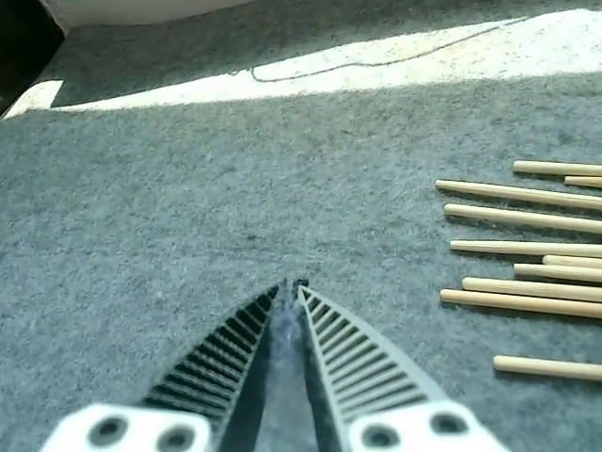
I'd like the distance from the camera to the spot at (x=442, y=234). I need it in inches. Roughly 8.3 in.
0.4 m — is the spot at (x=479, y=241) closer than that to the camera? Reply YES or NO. YES.
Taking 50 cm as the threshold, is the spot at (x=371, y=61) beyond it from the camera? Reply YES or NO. NO.
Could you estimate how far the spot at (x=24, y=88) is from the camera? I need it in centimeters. Roughly 51.6 cm.
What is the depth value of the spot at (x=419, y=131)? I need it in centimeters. Roughly 25.8 cm.
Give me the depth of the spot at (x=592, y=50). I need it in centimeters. Roughly 25.4 cm.
